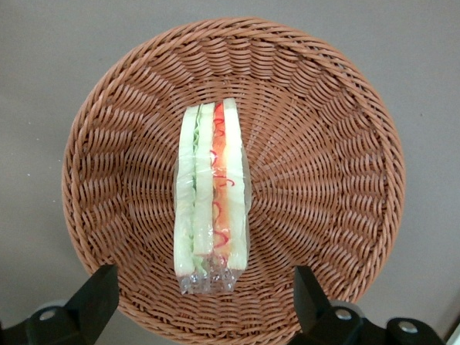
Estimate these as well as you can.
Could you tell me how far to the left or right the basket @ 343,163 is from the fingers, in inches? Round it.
5 in right
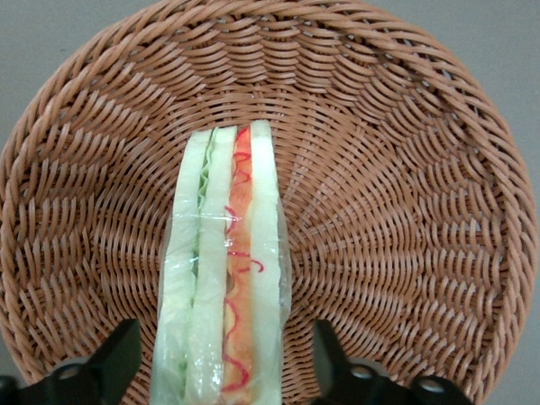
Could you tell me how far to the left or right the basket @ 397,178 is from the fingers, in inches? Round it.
4 in right
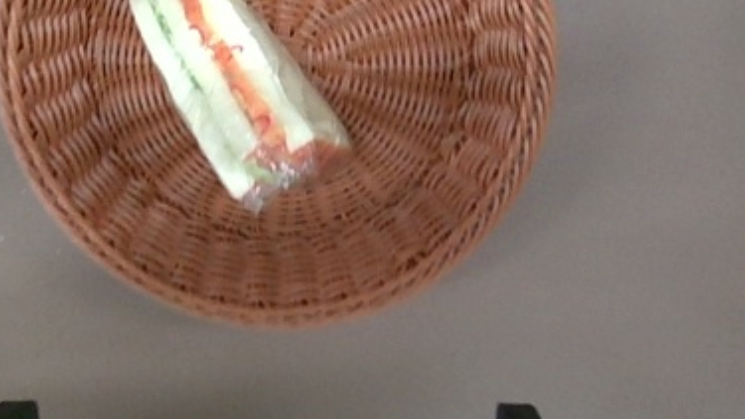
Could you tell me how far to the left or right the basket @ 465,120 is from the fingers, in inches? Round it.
4 in right
